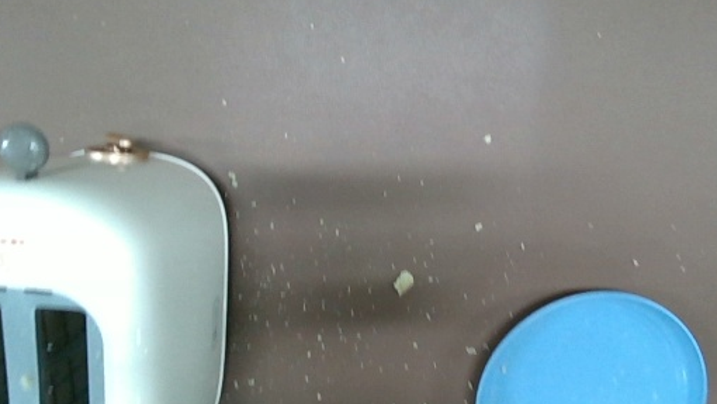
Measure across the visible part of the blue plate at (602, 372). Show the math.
Actual size ≈ 19.5 cm
Edges: (480, 383), (706, 402)
Size in pixels = √((706 - 480)² + (402 - 383)²) = 227 px
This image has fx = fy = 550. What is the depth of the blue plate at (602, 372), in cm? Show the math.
Depth = focal length · actual size / size in pixels = 550 · 19.5 / 227 = 47.2 cm
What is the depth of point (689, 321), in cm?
46.8
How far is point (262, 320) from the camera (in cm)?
44.6
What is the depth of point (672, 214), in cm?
44.4
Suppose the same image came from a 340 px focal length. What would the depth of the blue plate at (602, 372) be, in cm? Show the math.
Depth = focal length · actual size / size in pixels = 340 · 19.5 / 227 = 29.2 cm
